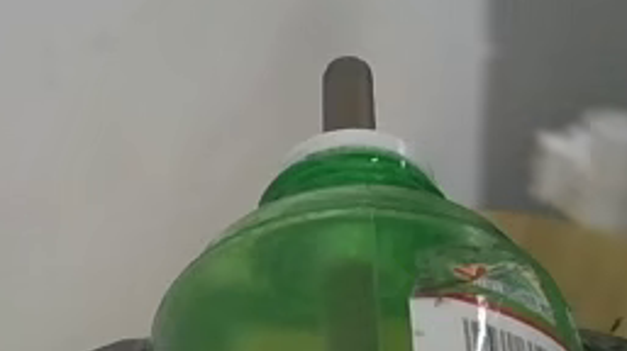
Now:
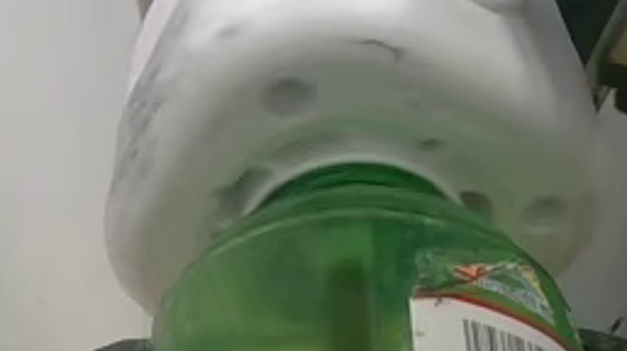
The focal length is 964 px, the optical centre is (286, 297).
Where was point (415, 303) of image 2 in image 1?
moved
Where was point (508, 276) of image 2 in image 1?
on the gripper
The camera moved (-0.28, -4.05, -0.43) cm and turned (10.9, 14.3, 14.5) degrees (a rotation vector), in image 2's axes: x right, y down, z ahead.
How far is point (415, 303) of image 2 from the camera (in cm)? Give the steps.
In image 1: it moved, so can't triangulate
Depth ≈ 7.8 cm
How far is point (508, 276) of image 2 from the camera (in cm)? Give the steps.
In image 1: it moves with the camera, so can't triangulate
Depth ≈ 8.6 cm
